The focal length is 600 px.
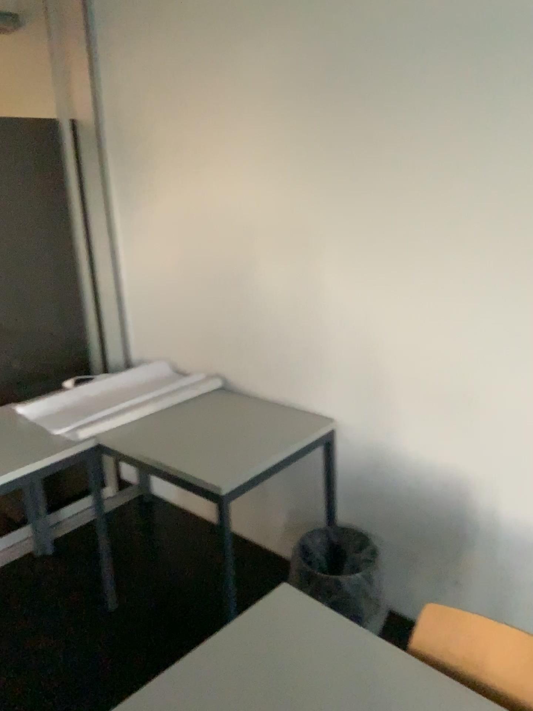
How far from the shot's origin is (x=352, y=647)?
3.73 feet

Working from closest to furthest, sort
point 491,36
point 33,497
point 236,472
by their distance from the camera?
point 491,36 < point 236,472 < point 33,497

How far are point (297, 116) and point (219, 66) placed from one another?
1.34 ft

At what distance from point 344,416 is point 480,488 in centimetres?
53

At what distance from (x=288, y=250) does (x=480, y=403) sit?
0.85 metres

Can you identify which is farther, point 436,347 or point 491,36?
point 436,347

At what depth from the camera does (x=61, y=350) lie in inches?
116

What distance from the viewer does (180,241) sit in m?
2.55

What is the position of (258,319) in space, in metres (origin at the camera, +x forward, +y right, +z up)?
(2.35, -0.03, 0.11)

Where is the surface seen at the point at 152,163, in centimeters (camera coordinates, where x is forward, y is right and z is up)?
(255, -48, 78)

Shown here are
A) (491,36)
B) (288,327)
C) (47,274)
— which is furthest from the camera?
(47,274)

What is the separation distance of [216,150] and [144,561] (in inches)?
68.7

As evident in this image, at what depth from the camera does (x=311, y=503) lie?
2.41 metres

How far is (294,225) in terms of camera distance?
212cm

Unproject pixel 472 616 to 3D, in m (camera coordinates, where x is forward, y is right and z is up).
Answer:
(1.16, 0.40, -0.52)

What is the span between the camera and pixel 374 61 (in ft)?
5.80

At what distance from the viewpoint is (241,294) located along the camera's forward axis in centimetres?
238

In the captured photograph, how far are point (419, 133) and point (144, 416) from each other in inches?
53.9

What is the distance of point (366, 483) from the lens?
2.18 meters

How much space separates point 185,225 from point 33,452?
1088mm

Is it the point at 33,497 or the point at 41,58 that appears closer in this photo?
the point at 33,497

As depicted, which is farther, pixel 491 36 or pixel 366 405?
pixel 366 405

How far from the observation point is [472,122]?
5.33ft
